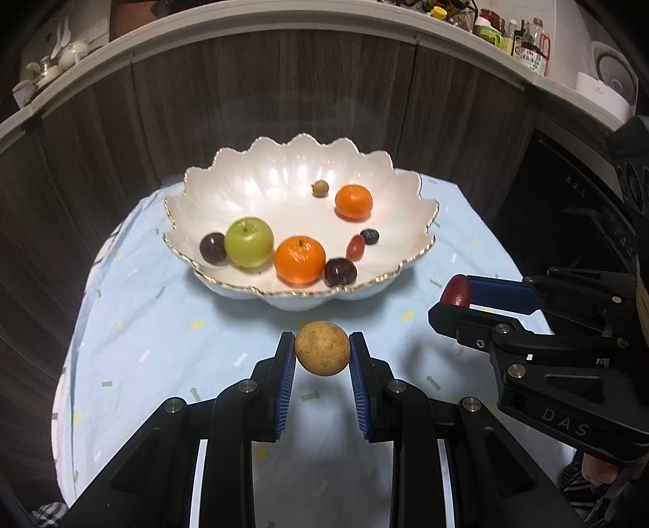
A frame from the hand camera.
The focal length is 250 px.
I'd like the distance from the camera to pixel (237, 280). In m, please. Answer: 0.224
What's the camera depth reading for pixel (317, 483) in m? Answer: 0.129
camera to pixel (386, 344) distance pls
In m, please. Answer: 0.205
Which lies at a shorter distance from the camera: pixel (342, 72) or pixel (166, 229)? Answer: pixel (166, 229)
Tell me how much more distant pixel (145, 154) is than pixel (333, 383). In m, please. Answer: 0.242
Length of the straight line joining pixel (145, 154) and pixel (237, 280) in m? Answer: 0.482
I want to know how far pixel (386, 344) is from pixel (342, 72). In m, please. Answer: 0.494
